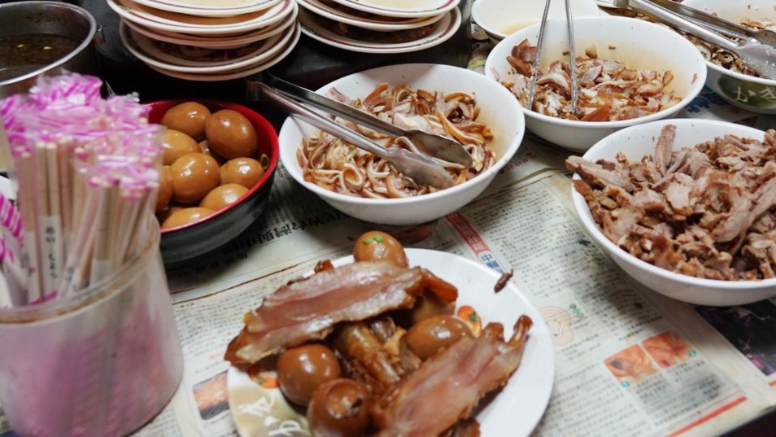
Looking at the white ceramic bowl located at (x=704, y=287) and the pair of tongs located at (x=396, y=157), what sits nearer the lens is the white ceramic bowl.
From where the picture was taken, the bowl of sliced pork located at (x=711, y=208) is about 798 mm away.
